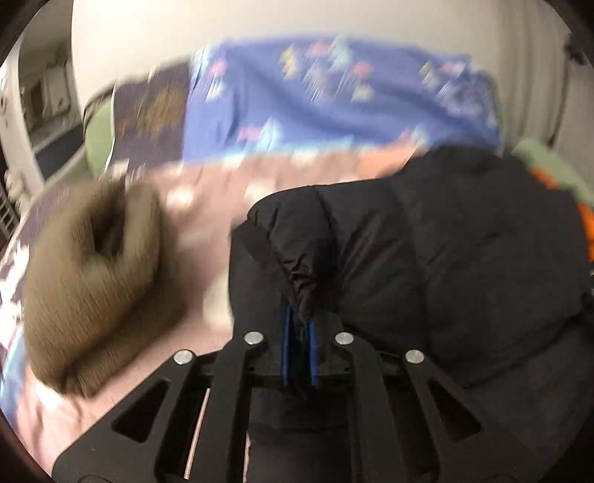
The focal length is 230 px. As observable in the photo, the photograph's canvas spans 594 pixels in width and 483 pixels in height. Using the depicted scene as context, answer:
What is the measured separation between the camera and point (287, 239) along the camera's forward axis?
0.447ft

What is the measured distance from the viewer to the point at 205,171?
0.560 meters

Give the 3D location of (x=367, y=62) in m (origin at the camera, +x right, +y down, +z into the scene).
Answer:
(0.286, -0.693, 0.692)

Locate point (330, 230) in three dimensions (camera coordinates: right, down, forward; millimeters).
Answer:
(21, -3, 146)

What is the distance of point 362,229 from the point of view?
0.146 meters

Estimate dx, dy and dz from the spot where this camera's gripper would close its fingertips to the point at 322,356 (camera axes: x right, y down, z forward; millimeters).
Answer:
(9, 8, -59)

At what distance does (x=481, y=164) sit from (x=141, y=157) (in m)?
1.060

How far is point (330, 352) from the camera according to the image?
74mm

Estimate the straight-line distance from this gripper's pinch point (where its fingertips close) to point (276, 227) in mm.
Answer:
43

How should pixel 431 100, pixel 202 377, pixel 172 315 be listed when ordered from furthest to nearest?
pixel 431 100, pixel 172 315, pixel 202 377

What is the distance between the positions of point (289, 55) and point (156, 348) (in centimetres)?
96.1

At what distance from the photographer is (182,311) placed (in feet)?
0.647

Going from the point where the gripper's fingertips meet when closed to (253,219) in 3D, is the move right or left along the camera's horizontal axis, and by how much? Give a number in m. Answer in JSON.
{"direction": "left", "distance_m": 0.029}

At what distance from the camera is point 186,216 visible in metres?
0.403

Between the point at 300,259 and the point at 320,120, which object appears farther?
the point at 320,120

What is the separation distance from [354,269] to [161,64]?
3.706ft

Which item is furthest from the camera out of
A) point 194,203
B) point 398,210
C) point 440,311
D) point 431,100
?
point 431,100

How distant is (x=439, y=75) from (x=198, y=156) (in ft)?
3.543

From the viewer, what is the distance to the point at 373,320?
0.119 meters

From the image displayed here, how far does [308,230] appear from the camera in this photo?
14.0 cm

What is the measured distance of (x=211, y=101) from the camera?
706mm

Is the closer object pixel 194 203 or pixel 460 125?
pixel 194 203

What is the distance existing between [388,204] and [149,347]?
24.3 centimetres

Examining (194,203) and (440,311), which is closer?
(440,311)

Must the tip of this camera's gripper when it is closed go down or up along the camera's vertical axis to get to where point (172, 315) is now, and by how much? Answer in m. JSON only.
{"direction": "down", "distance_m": 0.044}

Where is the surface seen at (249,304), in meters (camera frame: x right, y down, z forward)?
(-0.028, 0.041, 0.129)

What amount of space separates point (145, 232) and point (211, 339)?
0.355 ft
